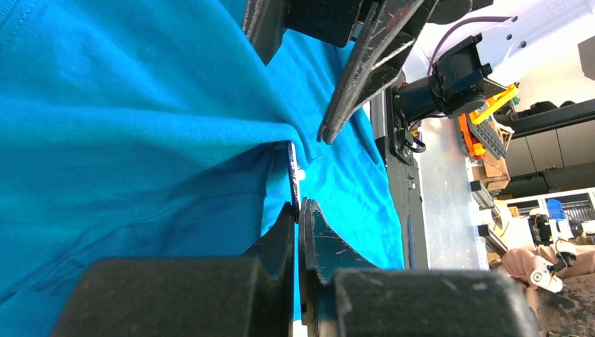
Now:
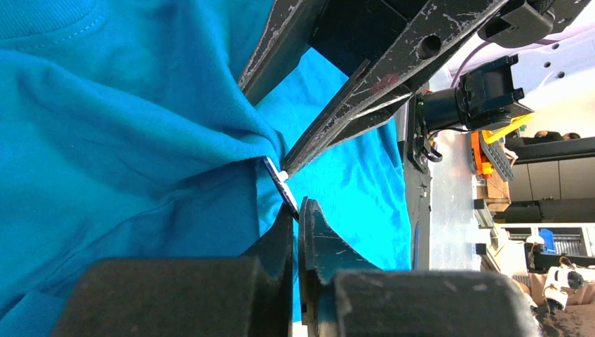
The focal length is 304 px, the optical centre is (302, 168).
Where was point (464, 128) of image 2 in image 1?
[441, 114]
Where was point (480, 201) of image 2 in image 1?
[476, 182]
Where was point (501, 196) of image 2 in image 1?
[499, 174]
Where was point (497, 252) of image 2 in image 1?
[503, 230]
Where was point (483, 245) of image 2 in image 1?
[485, 226]
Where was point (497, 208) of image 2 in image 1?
[498, 186]
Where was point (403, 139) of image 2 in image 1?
[384, 134]
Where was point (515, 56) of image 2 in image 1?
[479, 35]
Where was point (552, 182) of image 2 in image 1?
[553, 151]
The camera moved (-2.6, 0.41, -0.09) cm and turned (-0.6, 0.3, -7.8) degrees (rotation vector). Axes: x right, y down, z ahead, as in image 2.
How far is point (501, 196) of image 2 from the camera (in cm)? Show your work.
Match in image 1: (499, 174)
Lens distortion: small
Corrected for the turn = (499, 174) rotated by (0.6, -0.3, 7.8) degrees = (494, 197)
Shift in x = 494 − 501 = -7 px, too small to triangulate
Estimated depth ≈ 125.1 cm
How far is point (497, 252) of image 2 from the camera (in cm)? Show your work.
Match in image 1: (503, 230)
Lens distortion: small
Corrected for the turn = (503, 230) rotated by (0.6, -0.3, 7.8) degrees = (490, 253)
Shift in x = 490 − 497 = -7 px, too small to triangulate
Estimated depth ≈ 98.4 cm
